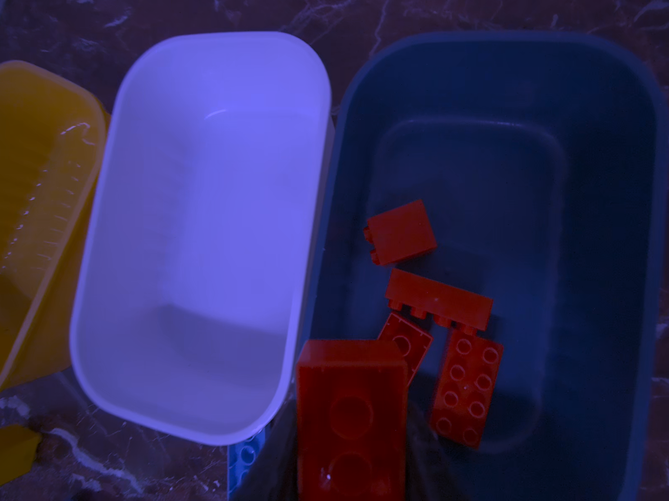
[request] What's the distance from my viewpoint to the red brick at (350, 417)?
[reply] 3.1 in.
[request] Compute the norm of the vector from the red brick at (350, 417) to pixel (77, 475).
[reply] 13.5 in.
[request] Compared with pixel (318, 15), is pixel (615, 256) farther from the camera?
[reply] No.
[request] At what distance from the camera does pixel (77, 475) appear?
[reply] 10.6 in.
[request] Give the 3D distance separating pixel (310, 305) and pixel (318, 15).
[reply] 9.8 in.
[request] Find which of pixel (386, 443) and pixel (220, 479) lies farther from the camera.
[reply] Pixel (220, 479).
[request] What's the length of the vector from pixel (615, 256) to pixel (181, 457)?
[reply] 13.3 in.
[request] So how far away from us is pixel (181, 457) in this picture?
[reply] 9.6 in.
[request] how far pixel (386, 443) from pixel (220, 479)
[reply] 9.0 in.
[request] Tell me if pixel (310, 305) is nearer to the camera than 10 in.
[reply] Yes.
